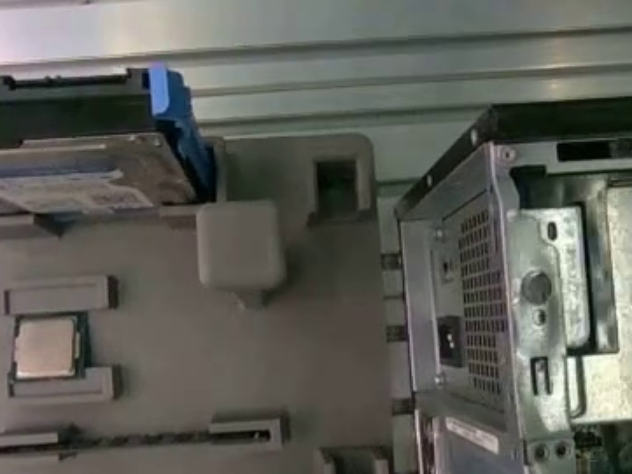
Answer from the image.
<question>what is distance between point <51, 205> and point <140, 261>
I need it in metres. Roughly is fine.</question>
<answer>0.06</answer>
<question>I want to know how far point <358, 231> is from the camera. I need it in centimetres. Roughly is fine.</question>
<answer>38</answer>
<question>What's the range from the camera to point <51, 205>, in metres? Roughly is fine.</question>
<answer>0.32</answer>
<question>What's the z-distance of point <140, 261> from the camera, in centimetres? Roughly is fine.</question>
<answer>37</answer>
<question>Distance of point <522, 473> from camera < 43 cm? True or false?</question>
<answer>true</answer>
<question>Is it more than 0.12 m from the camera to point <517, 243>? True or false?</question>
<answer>true</answer>
